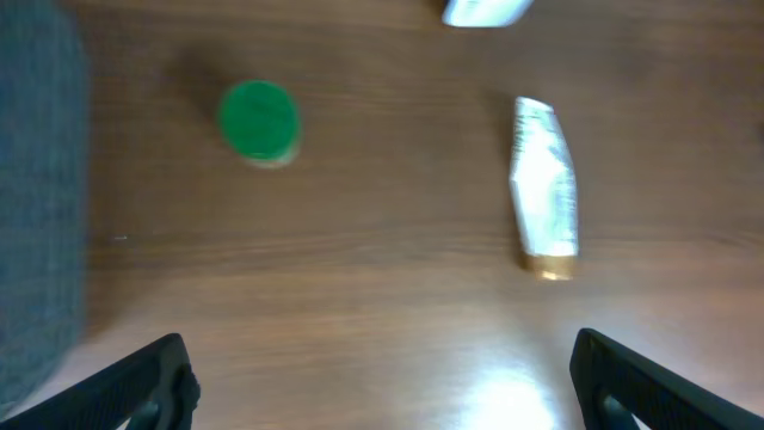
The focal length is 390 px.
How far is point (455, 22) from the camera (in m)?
0.461
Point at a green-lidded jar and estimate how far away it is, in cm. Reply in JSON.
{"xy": [258, 118], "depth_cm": 33.6}
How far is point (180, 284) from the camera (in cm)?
39.5
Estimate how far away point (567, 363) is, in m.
0.480
